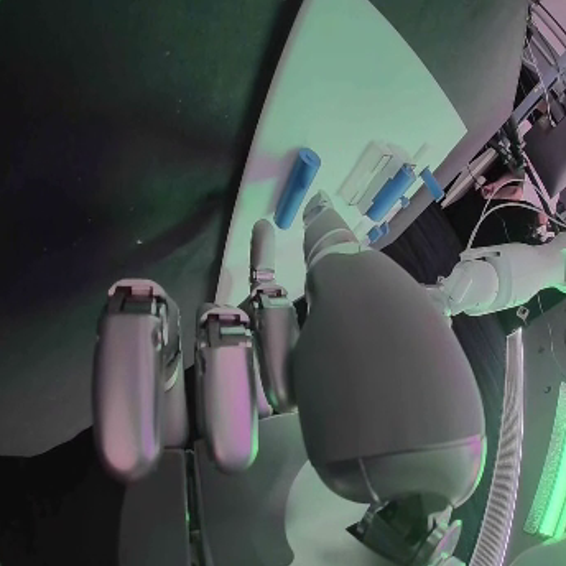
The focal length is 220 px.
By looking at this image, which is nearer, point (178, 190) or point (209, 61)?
point (209, 61)

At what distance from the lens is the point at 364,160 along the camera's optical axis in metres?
0.168

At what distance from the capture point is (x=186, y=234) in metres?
0.132

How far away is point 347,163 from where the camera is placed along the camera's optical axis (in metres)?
0.162

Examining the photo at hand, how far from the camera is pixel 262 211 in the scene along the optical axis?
15.1 centimetres

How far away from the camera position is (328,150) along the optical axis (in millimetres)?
138

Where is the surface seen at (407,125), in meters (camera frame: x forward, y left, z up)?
(0.159, -0.109, 0.114)

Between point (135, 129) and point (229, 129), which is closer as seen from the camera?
point (135, 129)

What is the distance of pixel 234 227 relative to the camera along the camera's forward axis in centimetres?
14.7

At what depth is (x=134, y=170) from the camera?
0.081 meters

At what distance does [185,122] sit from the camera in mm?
80

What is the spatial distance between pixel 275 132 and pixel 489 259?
1.525 ft

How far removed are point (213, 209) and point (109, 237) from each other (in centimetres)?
6.2

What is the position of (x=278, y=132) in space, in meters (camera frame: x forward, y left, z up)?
(0.105, 0.003, 0.063)

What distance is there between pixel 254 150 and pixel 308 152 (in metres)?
0.032

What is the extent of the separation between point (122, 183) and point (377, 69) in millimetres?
142

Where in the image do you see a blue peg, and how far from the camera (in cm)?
(298, 188), 12.7 cm

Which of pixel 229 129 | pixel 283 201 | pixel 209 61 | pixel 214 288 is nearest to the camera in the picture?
pixel 209 61
